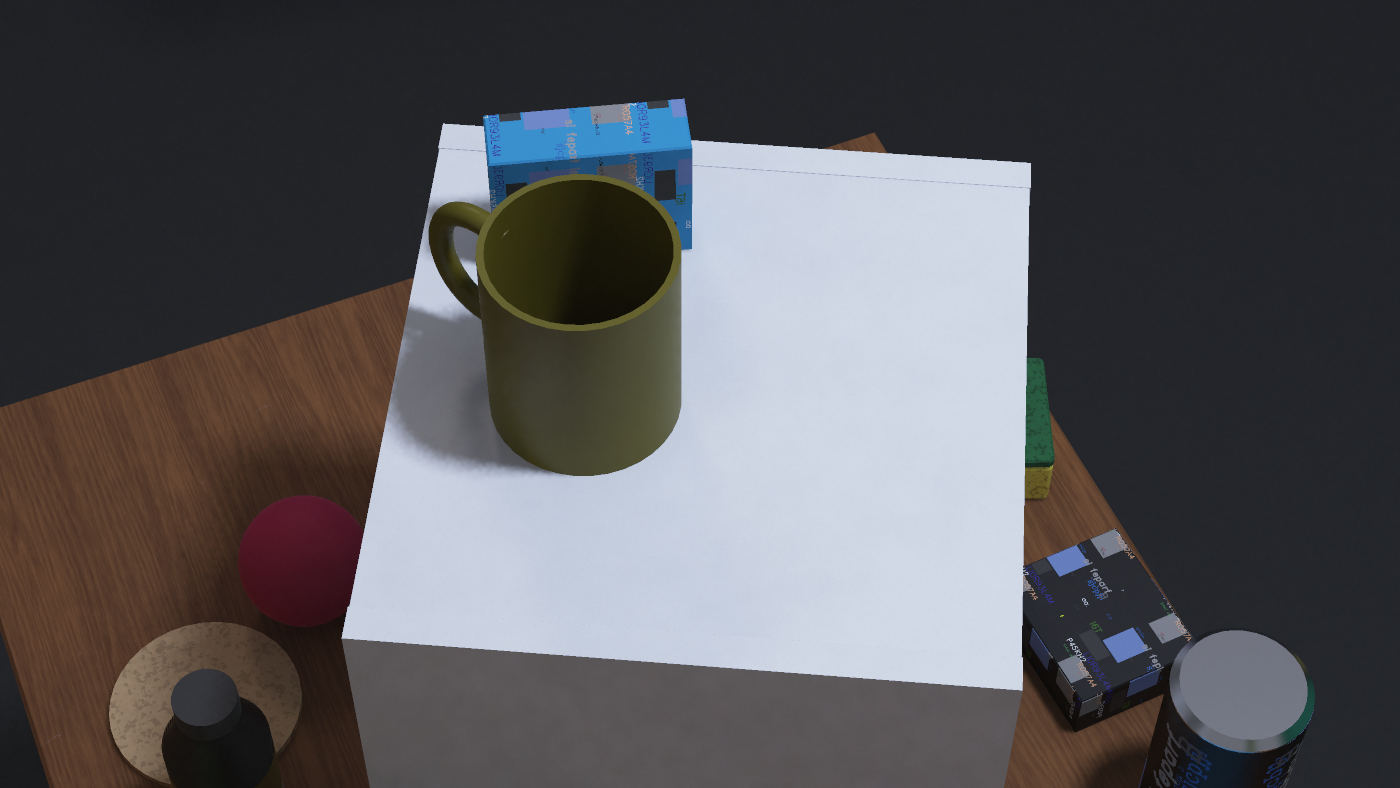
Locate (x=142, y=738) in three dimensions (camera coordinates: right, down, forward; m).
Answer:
(-0.278, 0.172, 1.340)

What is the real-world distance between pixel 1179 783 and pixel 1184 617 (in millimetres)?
935

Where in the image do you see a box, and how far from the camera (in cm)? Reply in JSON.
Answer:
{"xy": [1098, 629], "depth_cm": 135.1}

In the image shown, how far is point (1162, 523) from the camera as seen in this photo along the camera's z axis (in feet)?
7.31

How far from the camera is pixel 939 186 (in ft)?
3.85

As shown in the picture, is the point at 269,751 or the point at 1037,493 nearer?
the point at 269,751

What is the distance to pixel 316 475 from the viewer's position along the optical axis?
1444 millimetres

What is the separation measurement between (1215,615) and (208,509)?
101.3 centimetres

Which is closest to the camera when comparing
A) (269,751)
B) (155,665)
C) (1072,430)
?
(269,751)

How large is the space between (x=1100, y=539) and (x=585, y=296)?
39.2 centimetres

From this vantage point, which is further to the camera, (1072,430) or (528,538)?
(1072,430)

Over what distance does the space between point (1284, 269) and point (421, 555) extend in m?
1.49

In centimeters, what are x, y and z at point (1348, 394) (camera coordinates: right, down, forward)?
(55.6, 0.0, 231.0)

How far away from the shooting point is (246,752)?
1.23m

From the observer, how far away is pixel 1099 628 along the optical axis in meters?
1.35

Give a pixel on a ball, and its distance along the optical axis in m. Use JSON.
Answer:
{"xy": [301, 560], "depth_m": 1.337}

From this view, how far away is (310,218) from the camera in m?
2.43

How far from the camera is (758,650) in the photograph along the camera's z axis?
3.376 feet

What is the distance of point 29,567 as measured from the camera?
1407 millimetres
